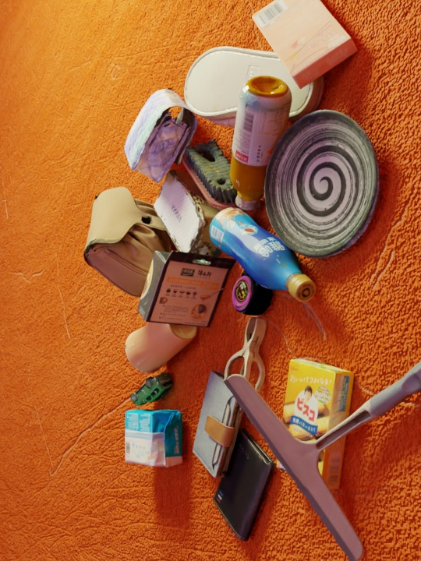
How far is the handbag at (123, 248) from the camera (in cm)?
121.0
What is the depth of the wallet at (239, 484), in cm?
98.6
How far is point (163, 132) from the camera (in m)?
1.168
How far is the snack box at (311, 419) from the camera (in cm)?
85.6
